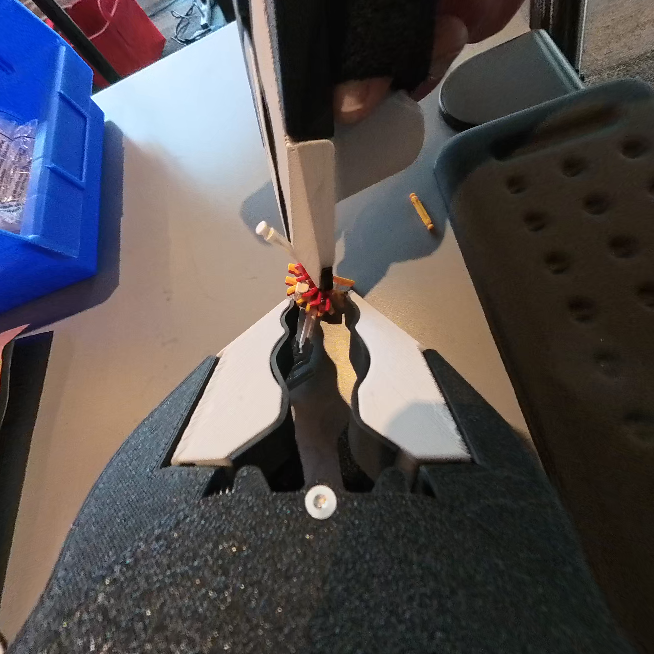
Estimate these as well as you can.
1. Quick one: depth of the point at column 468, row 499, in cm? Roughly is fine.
6
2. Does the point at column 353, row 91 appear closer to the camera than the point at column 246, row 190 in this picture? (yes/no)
Yes.
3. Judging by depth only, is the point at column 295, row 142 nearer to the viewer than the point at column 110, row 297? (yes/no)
Yes.
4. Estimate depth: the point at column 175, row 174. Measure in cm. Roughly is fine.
23
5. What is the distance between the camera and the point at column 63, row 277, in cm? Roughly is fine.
21
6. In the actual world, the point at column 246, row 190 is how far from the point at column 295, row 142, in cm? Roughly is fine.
13
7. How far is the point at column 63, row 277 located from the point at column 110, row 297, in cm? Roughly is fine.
4
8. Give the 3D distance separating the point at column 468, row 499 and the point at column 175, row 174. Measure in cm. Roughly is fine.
28
